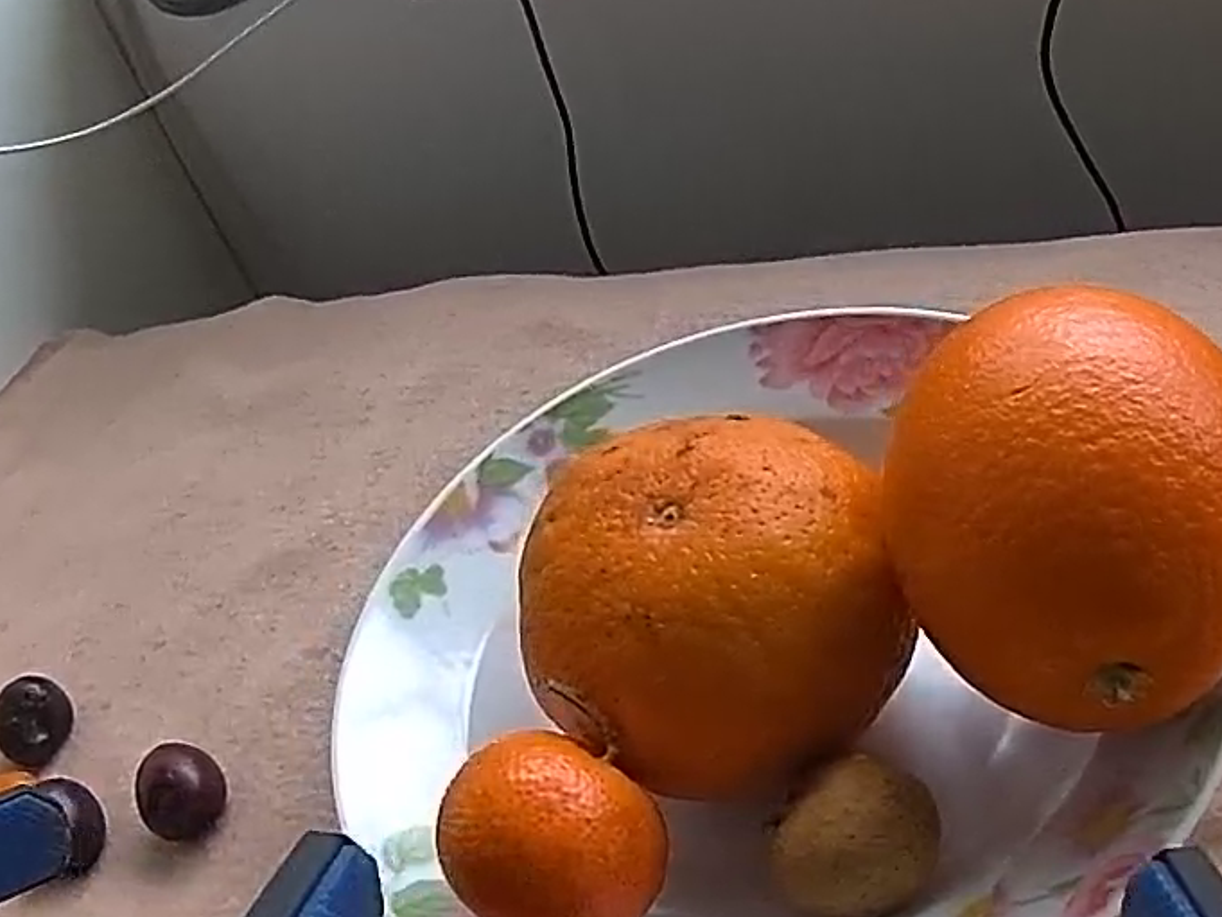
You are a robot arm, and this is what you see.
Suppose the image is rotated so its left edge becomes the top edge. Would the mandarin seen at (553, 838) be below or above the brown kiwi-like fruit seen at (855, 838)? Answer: above
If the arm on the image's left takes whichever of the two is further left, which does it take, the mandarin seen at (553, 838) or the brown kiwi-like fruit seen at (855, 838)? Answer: the mandarin
